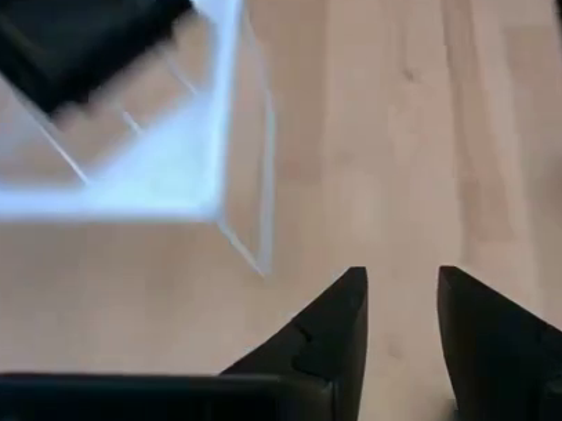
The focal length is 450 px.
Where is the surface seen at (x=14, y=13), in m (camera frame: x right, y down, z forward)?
(-0.090, -0.067, 0.166)

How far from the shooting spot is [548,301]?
27.0 cm

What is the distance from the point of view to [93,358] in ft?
0.957

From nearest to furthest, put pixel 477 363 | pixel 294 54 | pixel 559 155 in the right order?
1. pixel 477 363
2. pixel 559 155
3. pixel 294 54

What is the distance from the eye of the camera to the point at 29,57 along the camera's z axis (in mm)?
159

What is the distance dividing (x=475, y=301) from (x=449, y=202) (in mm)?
235

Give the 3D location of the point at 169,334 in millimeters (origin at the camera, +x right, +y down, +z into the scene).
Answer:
(-68, 78, 291)

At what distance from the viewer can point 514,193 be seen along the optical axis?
295 millimetres

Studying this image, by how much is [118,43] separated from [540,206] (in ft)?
0.902

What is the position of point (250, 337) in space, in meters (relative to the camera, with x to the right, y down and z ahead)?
(-0.018, 0.079, 0.285)

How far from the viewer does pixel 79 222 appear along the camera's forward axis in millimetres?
323

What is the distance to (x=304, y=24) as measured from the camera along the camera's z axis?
35.7 centimetres

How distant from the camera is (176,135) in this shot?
0.173 metres

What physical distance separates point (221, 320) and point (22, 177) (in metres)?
0.175

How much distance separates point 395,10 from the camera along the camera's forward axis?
0.354 meters

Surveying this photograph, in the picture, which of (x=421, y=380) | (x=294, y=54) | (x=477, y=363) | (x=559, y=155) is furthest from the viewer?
(x=294, y=54)

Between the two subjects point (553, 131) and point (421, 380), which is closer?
point (421, 380)

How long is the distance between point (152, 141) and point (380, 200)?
6.91 inches

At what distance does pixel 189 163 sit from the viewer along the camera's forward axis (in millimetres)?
165

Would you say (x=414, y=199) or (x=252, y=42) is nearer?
(x=414, y=199)

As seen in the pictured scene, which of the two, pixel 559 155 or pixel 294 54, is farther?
pixel 294 54

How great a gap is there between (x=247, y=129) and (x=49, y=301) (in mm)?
171

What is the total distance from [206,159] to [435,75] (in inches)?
9.41
